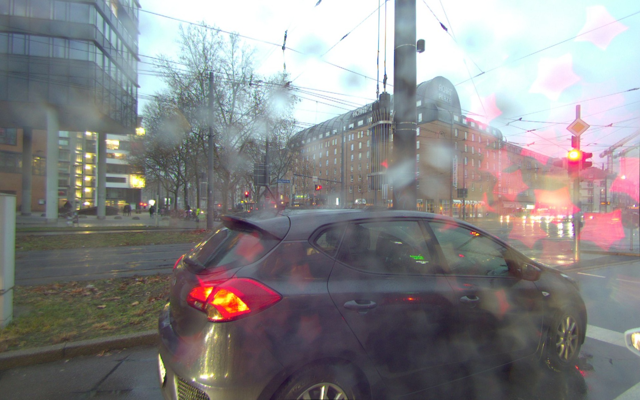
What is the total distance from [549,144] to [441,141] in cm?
6103

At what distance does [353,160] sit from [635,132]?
884cm

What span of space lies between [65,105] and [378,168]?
3447 centimetres

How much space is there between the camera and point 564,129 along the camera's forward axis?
10.2 metres

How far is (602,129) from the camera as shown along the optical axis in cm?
969

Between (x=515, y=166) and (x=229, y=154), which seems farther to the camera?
(x=229, y=154)

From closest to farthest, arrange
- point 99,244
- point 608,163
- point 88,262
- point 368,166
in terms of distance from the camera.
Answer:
point 368,166 → point 88,262 → point 608,163 → point 99,244

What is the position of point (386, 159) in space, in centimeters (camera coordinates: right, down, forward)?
(120, -77, 612)

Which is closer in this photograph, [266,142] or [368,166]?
[368,166]

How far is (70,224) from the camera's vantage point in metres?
24.5

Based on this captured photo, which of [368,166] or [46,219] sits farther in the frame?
[46,219]

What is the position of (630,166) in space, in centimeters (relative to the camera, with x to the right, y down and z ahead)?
(888, -101, 947)

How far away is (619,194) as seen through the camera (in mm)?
9584

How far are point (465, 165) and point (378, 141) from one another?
75604 millimetres

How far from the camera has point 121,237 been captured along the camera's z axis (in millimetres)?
15405

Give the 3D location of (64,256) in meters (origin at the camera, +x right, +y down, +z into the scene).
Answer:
(-7.74, 1.55, 9.84)

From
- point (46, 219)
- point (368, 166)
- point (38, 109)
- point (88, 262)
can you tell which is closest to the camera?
point (368, 166)

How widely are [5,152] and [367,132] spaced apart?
69495mm

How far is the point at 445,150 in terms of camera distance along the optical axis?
226 ft

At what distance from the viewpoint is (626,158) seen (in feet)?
31.0

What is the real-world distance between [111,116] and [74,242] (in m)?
25.2

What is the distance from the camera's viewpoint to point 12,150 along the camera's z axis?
53055 mm

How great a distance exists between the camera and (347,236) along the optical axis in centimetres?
286
